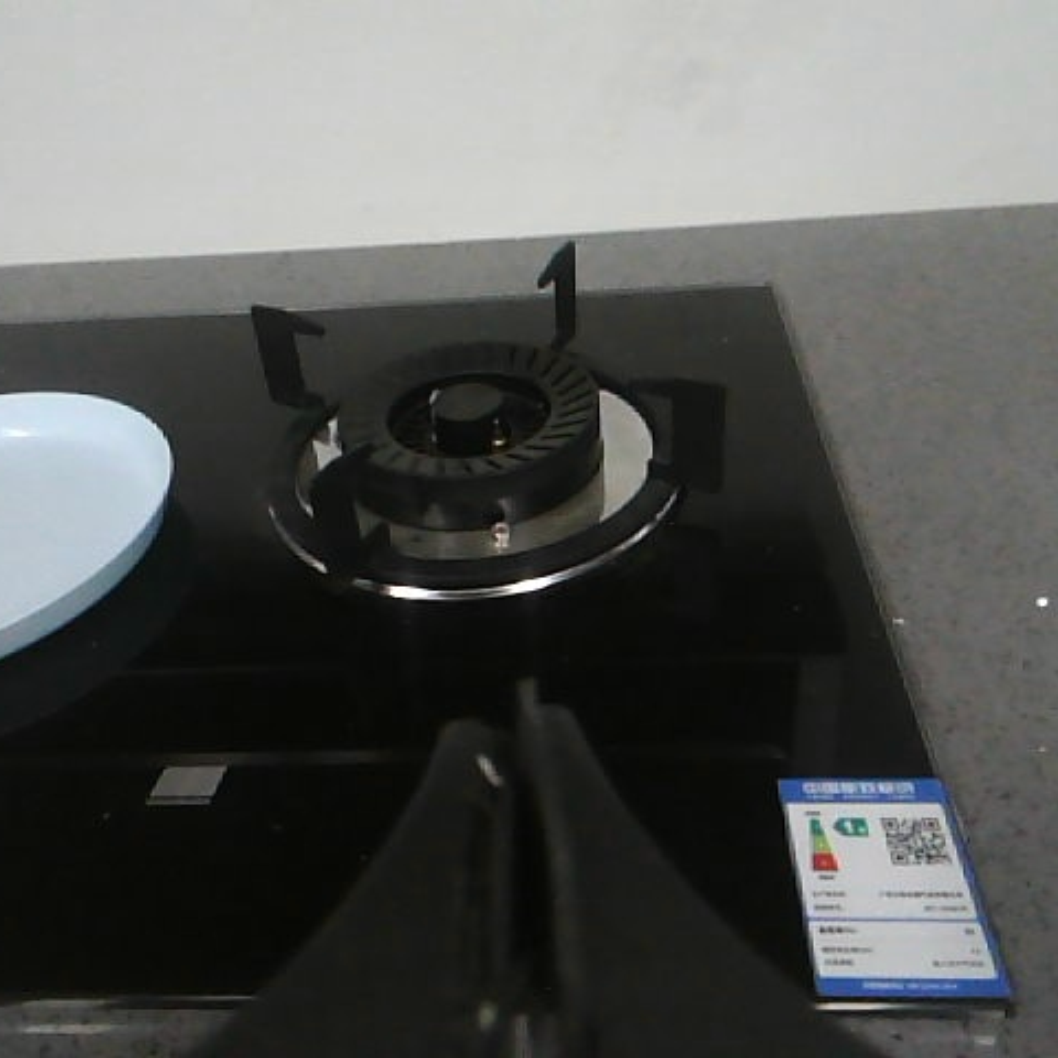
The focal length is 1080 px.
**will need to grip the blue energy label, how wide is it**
1.8 in

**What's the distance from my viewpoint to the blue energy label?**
11.3 in

